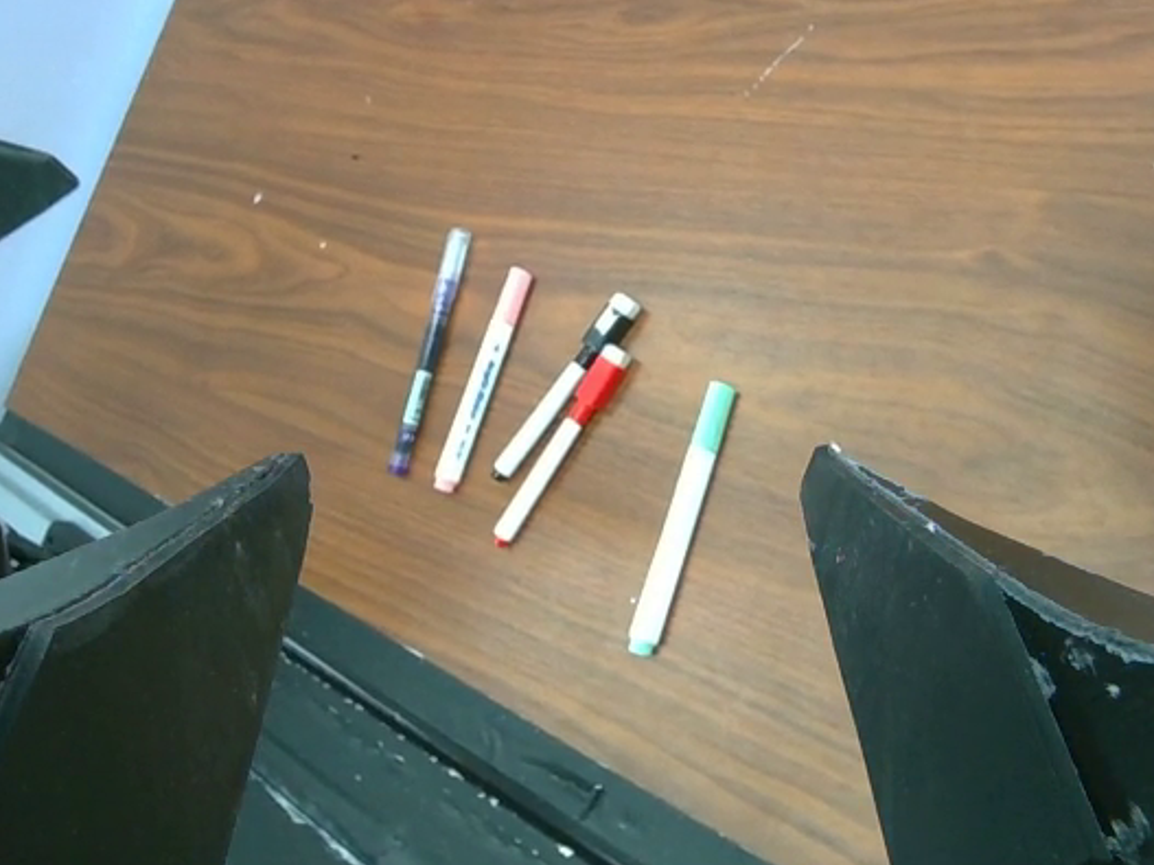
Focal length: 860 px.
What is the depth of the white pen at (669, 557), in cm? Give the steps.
Real size ~ 12.2 cm
Edges: (639, 653), (725, 384)
Size in the image = sqrt((725 - 639)**2 + (653 - 384)**2) = 282 px
Depth = focal length * real size / size in the image = 860 * 12.2 / 282 = 37.2 cm
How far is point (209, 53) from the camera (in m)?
0.692
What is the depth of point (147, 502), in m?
0.580
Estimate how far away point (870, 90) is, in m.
0.390
